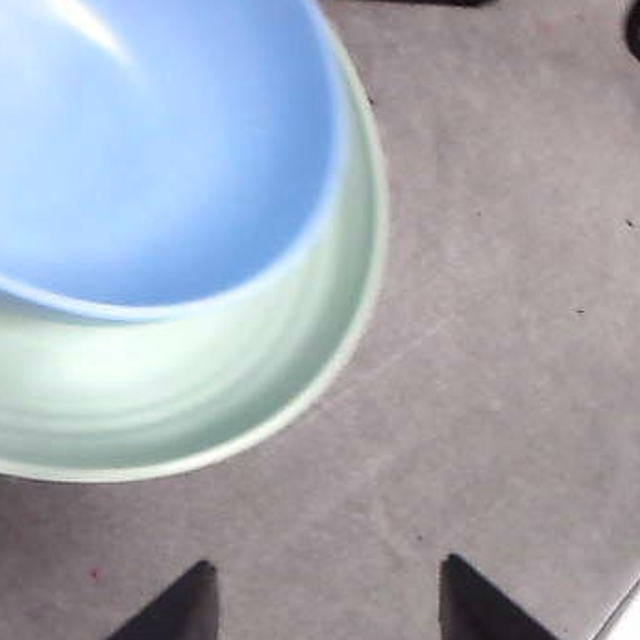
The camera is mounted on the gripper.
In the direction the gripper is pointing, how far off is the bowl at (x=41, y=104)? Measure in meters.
Around 0.160 meters forward.

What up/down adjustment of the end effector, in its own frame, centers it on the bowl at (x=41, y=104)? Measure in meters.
The gripper should go 0.061 meters up.

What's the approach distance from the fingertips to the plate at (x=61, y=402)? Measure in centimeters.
Something like 10.2 centimeters.

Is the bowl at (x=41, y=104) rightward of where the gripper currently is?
No

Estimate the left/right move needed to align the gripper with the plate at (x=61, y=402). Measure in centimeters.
Roughly 7.3 centimeters left.

